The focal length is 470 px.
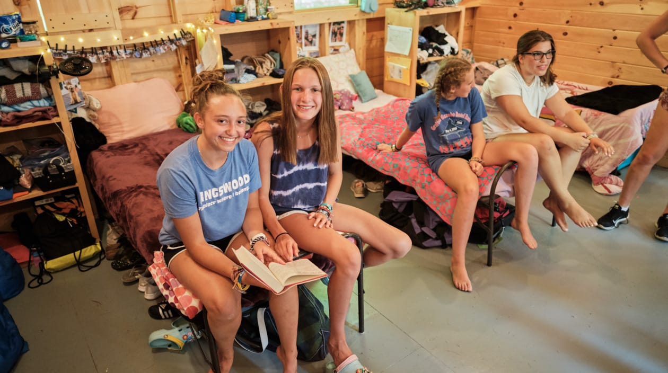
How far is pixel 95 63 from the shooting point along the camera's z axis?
3080 millimetres

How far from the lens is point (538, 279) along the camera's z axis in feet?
7.91

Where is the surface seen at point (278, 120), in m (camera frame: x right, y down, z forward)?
(-0.23, -0.28, 1.94)

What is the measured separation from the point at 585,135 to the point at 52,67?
2.88 metres

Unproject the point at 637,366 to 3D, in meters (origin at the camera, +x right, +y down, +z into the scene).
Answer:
(1.22, 0.72, 1.88)

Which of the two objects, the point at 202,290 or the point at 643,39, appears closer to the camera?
the point at 202,290

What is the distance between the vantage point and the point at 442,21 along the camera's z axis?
4621 mm

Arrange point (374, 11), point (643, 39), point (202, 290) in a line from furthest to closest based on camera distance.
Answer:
point (374, 11) > point (643, 39) > point (202, 290)

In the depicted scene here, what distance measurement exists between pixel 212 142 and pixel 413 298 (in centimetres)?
127

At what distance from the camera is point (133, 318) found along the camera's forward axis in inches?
87.0

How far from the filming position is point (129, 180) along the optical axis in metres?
2.57

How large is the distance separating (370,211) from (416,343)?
1185 mm

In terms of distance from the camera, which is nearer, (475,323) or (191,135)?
(475,323)

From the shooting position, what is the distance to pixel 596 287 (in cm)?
234

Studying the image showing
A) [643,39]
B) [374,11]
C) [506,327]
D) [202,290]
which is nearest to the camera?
[202,290]

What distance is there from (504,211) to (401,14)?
2089 millimetres

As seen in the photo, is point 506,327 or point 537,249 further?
point 537,249

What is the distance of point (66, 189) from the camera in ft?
9.02

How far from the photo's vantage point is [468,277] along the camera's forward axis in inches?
95.0

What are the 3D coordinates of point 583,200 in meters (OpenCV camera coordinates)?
(1.72, 0.09, 3.21)

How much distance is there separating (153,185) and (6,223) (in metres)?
1.13

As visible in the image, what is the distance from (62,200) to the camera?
2.83m

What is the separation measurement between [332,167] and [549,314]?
4.02ft
